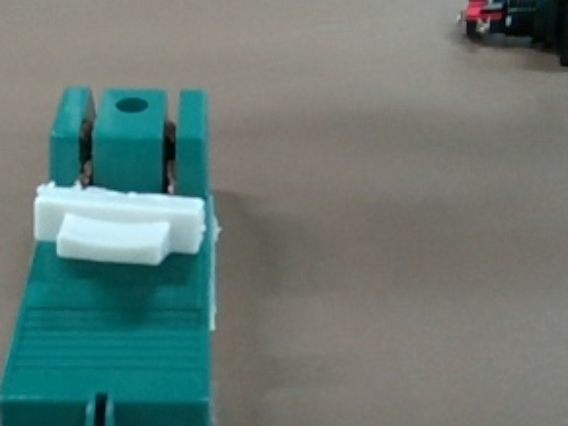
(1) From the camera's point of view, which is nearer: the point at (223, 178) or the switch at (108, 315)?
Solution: the switch at (108, 315)
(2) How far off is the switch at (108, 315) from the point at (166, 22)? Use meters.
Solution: roughly 0.247 meters
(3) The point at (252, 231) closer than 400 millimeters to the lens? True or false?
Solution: true
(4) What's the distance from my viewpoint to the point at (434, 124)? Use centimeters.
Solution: roughly 31.2 centimeters
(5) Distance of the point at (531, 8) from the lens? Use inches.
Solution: roughly 14.7 inches
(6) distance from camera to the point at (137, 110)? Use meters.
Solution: roughly 0.214 meters
